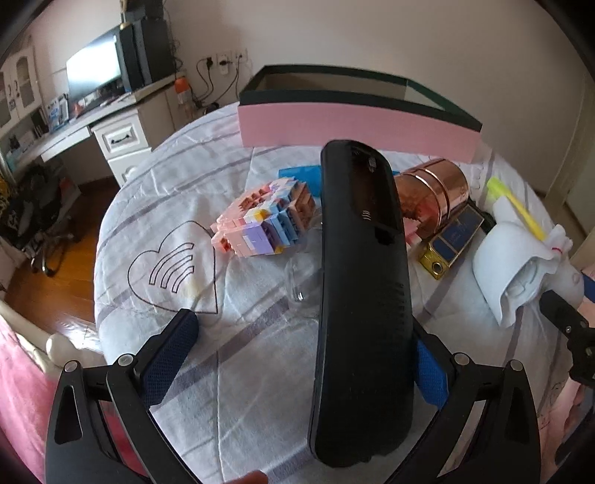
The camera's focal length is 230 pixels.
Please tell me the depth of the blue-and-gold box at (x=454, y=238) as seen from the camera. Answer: Approximately 11.4 centimetres.
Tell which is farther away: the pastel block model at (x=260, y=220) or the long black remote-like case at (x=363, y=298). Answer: The pastel block model is deeper.
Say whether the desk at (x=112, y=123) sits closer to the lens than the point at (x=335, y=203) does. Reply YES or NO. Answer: NO
